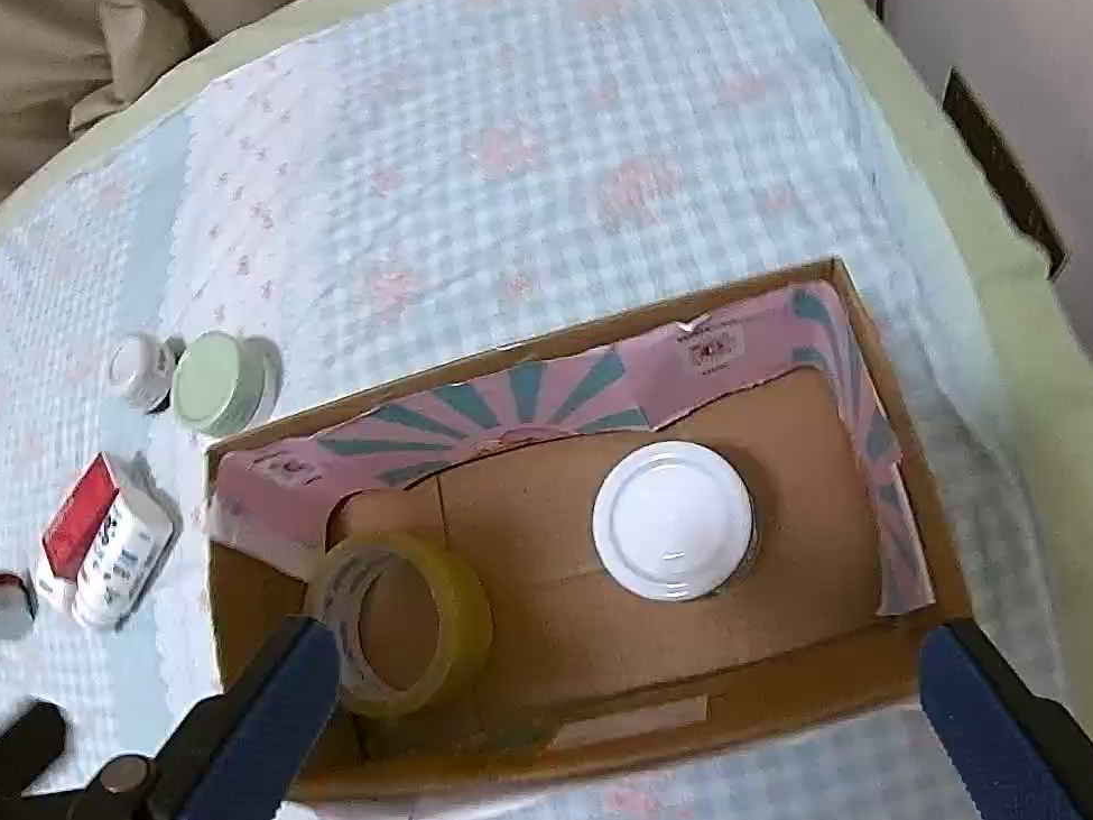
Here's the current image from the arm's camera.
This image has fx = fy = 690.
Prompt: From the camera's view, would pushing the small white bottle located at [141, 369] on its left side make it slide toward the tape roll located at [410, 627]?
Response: yes

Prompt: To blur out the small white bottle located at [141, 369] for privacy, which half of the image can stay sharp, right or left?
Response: right

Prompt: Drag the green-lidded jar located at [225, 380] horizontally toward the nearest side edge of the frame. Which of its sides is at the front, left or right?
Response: left

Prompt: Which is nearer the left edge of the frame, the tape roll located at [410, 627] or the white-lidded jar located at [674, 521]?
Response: the tape roll

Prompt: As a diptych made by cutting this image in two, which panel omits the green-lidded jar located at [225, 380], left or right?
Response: right

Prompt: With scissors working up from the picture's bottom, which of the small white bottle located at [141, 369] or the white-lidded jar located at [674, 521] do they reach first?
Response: the white-lidded jar

